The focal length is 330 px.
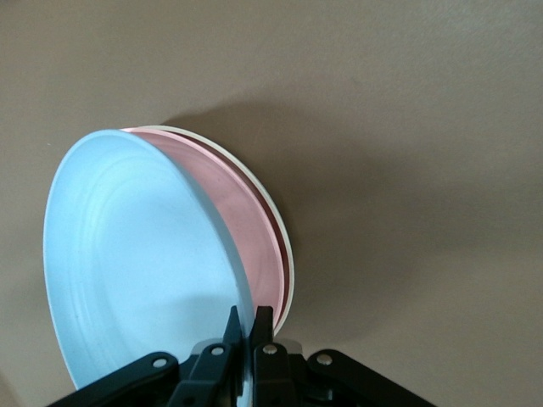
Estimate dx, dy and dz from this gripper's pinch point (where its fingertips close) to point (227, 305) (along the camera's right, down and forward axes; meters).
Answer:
(-0.016, -0.002, 0.025)

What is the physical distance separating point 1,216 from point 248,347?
1.283ft

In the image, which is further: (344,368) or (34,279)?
(34,279)

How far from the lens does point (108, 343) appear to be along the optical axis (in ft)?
0.756

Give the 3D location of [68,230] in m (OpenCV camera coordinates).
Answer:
(-0.142, 0.018, 0.225)

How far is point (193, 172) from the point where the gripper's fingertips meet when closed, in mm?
100

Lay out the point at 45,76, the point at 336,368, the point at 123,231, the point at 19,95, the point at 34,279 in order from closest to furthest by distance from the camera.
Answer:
the point at 336,368
the point at 123,231
the point at 45,76
the point at 19,95
the point at 34,279

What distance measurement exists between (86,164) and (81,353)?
0.439 feet

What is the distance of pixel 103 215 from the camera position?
21.8 cm

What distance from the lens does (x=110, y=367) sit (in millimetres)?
226

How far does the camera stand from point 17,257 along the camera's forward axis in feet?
1.265

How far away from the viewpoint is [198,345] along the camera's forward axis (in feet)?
0.642

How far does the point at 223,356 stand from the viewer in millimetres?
113

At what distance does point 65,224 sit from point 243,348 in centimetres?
16.5

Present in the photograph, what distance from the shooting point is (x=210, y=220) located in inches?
5.59

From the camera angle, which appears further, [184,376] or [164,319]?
[164,319]

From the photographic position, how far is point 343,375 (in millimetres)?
100

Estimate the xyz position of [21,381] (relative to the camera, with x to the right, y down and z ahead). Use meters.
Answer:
(-0.363, 0.254, 0.470)

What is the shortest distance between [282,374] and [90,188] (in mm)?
174

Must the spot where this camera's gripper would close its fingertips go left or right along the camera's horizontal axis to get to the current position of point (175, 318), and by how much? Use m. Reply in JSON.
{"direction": "left", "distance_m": 0.053}

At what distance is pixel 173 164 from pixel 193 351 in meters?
0.120

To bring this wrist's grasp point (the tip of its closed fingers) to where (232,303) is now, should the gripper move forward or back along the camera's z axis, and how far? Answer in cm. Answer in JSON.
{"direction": "forward", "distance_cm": 2.4}

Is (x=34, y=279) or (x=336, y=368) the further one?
(x=34, y=279)

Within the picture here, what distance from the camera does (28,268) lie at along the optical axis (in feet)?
1.257

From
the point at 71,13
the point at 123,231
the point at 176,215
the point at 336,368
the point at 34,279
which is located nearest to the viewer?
the point at 336,368

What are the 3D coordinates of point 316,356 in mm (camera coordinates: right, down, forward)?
(15, 52, 111)

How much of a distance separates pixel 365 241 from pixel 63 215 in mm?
205
